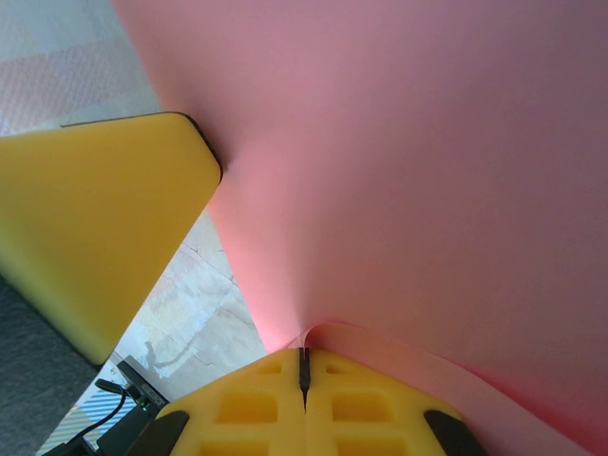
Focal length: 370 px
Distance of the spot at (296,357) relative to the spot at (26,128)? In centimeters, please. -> 16.6 cm
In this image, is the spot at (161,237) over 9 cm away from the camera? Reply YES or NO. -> NO
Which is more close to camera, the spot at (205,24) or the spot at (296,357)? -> the spot at (205,24)
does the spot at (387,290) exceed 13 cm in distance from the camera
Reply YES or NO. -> NO
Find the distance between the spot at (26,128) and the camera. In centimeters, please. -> 16.7 cm
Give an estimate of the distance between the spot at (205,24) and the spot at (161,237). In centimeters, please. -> 3.4 cm
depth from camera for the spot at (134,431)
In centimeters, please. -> 37.3 cm
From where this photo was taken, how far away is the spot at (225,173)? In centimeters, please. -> 7.6 cm
